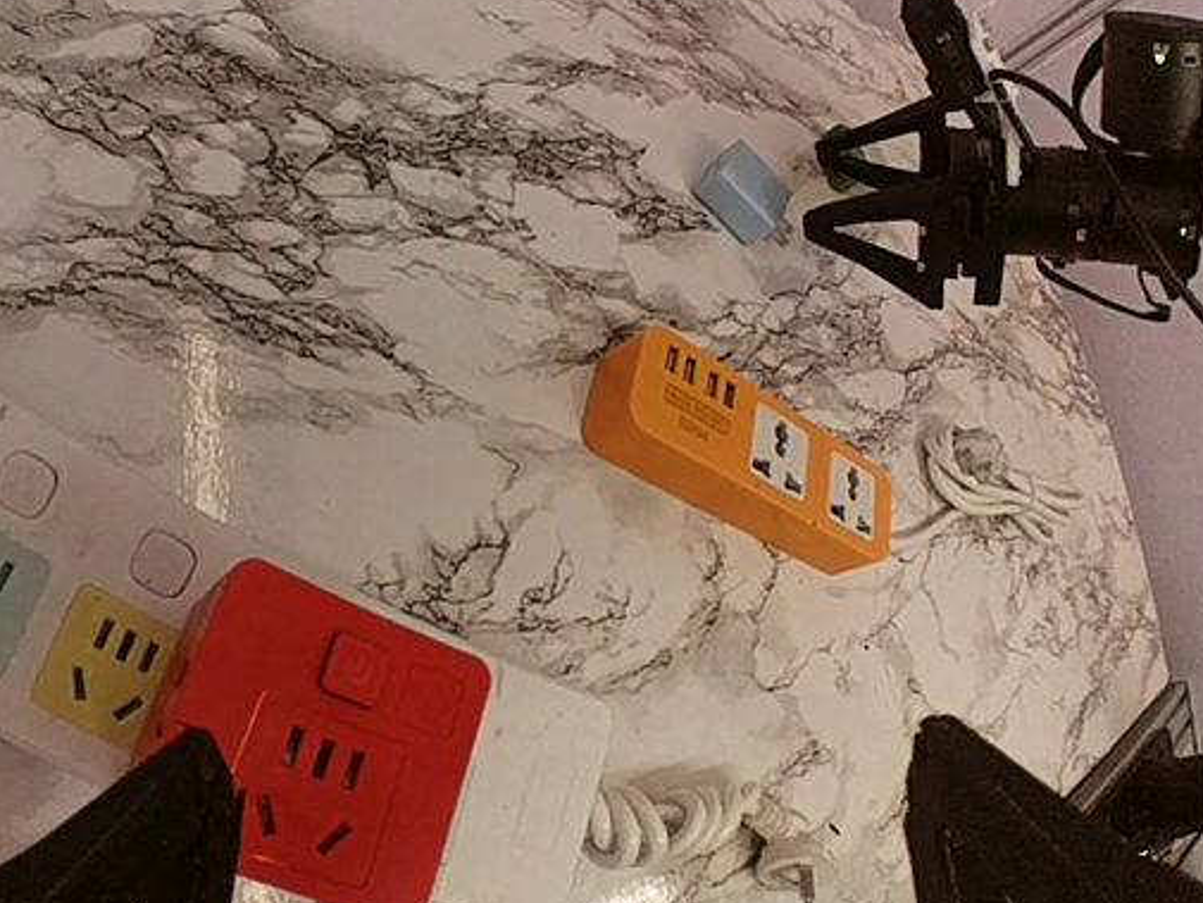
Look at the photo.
Question: After trading the spots of the red socket block at (344,715) and the orange power strip, which way would the orange power strip have moved in the picture, right or left?
Answer: Left

Question: Split the photo with one vertical cut so the red socket block at (344,715) and the orange power strip land in different parts: is the red socket block at (344,715) in the right or left part?
Answer: Left

Question: Would a depth camera at this viewpoint give the red socket block at (344,715) a greater depth reading than the orange power strip?
Answer: No

Question: Sorting the orange power strip and the red socket block at (344,715) by pixel row counted from the top, largest first, which ends up first in the list: the orange power strip or the red socket block at (344,715)?
Answer: The red socket block

Question: With +z pointing forward from the camera, does the red socket block at (344,715) have the lesser z coordinate compared with the orange power strip?
Answer: Yes

